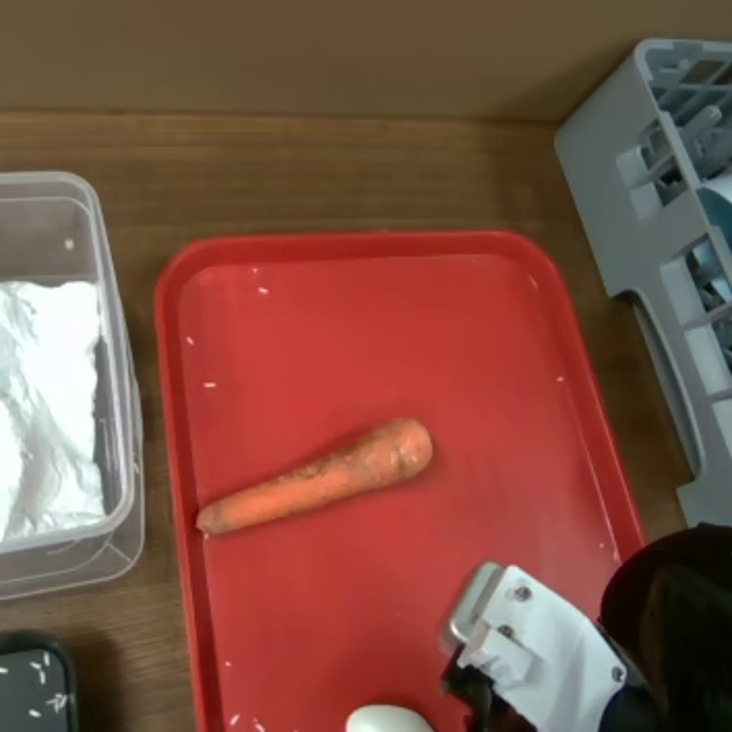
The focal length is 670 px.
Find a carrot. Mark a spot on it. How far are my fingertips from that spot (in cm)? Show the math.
Where the fingertips would meet: pixel (317, 599), depth ≈ 9.5 cm
Carrot: pixel (389, 453), depth ≈ 39.7 cm
Ahead = object depth - fingertip depth = 39.7 - 9.5 = 30.2 cm
Right of the fingertips ≈ 3.9 cm
Down from the fingertips ≈ 2.0 cm
Total distance = √(ahead² + right² + down²) = √(30.2² + 3.9² + 2.0²) = 30.5 cm
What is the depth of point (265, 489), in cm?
39.0
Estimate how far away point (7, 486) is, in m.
0.325
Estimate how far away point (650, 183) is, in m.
0.490
